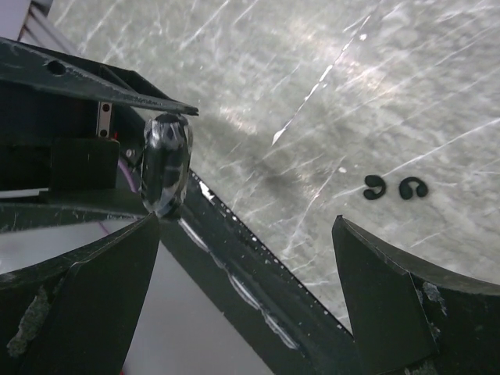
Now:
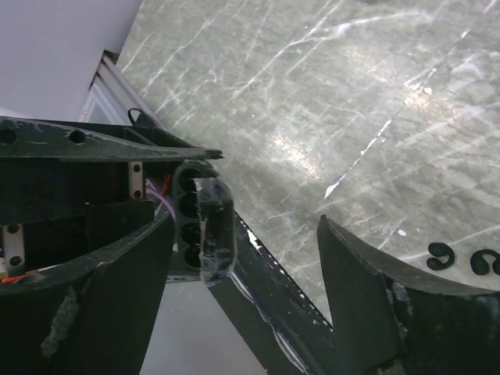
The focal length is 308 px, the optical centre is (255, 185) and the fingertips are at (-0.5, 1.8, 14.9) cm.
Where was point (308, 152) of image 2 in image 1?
[256, 101]
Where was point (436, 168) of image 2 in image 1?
[370, 108]
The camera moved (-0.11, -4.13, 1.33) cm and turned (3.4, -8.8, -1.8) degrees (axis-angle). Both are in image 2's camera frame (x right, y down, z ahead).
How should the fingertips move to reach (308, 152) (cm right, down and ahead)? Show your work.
Same point in image 1: (256, 101)
Lens distortion: small
With the camera's turn undone = (256, 101) rotated by (-3.4, 8.8, 1.8) degrees = (306, 120)
Parallax in y = 120 − 152 = -32 px
Pixels from centre = 120 − 185 = -65 px
Depth = (focal length × move down − pixels from centre × move ahead) / parallax = (308 × (-4.13) − (-65) × 1.33) / (-32) = (-1272.04 − (-86.45)) / (-32) = -1185.59 / (-32) = 37.0 cm
Right of the camera = (x − centre x) × depth / focal length = (308 − 255) × 37.0 / 308 = 6.4 cm
Down from the camera = (y − centre y) × depth / focal length = (152 − 185) × 37.0 / 308 = -4.0 cm
Offset = (right, down, depth) − fingertips = (6.4, -4.0, 37.0) − (-0.5, 1.8, 14.9) = (6.9, -5.8, 22.1) cm
Would closing now pinch that exact spot? no
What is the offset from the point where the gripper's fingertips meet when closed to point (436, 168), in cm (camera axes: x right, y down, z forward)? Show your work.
Same point in image 1: (370, 108)
Lens distortion: small
With the camera's turn undone = (370, 108) rotated by (-3.4, 8.8, 1.8) degrees = (428, 127)
Parallax in y = 127 − 168 = -41 px
Pixels from centre = 127 − 185 = -58 px
Depth = (focal length × move down − pixels from centre × move ahead) / parallax = (308 × (-4.13) − (-58) × 1.33) / (-41) = (-1272.04 − (-77.14)) / (-41) = -1194.9 / (-41) = 29.1 cm
Right of the camera ≈ 17.3 cm
Down from the camera ≈ -1.7 cm
Offset = (right, down, depth) − fingertips = (17.3, -1.7, 29.1) − (-0.5, 1.8, 14.9) = (17.8, -3.5, 14.2) cm
Would closing now pinch that exact spot? no
